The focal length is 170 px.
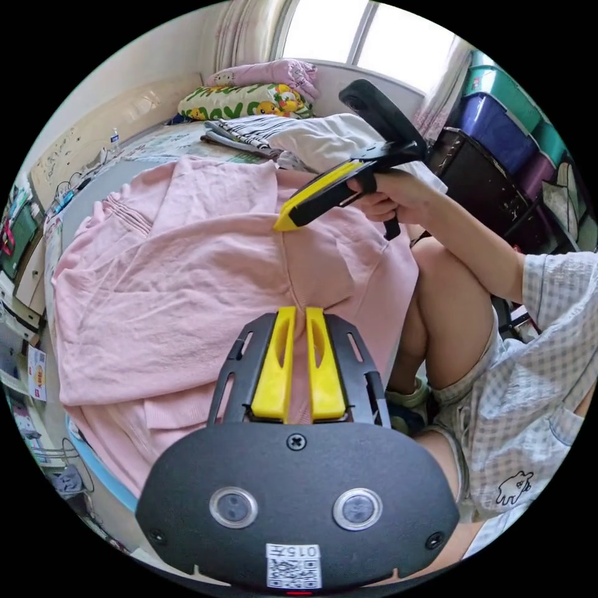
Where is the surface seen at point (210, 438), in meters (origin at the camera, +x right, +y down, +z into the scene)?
(-0.030, 0.044, 0.043)

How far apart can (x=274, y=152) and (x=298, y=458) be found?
2.017 feet

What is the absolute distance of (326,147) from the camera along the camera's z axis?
0.285 meters

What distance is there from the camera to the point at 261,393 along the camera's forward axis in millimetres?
66

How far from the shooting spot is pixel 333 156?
0.941 feet

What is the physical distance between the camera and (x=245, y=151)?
1.362ft

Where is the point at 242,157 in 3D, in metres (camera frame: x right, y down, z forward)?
(-0.179, -0.445, 0.397)

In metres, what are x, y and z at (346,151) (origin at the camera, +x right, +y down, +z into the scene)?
(0.097, -0.332, 0.285)

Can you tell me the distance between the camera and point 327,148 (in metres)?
0.285

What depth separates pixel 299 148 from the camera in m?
0.289

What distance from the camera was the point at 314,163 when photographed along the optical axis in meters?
0.306

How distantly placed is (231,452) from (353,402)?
0.157ft

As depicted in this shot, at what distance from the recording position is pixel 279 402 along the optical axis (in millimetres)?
63

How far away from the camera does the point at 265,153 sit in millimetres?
389
